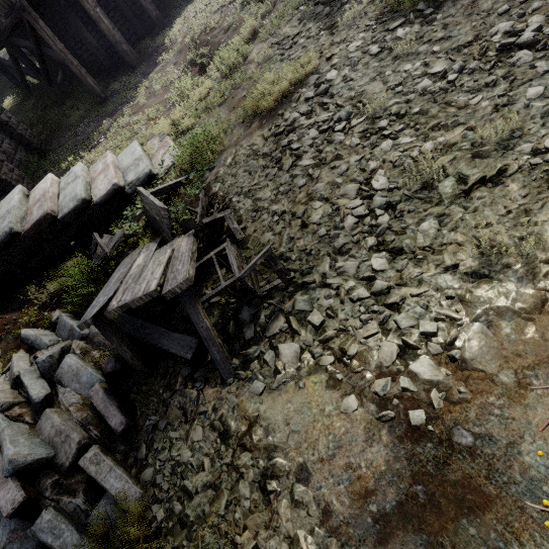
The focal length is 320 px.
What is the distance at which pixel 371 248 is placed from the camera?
3572 mm

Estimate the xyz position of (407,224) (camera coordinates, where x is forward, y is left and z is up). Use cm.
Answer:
(350, -141, 52)

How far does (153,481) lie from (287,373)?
1915 mm

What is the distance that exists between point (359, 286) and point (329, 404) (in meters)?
1.23

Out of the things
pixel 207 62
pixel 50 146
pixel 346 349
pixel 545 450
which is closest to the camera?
pixel 545 450

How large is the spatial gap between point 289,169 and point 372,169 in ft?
4.51

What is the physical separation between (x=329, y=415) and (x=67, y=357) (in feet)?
12.8

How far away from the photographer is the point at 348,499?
97.2 inches

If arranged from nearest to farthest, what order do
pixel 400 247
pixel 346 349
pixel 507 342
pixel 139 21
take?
pixel 507 342 < pixel 346 349 < pixel 400 247 < pixel 139 21

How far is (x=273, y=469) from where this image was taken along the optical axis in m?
2.85

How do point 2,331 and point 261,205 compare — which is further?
point 2,331

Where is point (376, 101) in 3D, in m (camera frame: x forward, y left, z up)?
(4.67, -1.41, 2.40)

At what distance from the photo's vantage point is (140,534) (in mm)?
3019

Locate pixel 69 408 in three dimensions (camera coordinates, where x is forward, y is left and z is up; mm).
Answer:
(4150, 2745, -1800)

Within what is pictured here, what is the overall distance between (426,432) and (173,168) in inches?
273

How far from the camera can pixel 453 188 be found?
11.4 feet

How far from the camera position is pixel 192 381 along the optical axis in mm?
3837

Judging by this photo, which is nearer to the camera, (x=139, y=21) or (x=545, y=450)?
(x=545, y=450)

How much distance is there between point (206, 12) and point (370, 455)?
627 inches

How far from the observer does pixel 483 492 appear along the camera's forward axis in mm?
2141

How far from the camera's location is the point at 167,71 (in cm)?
1330

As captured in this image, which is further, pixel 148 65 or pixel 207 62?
pixel 148 65

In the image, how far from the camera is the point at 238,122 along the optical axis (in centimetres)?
659
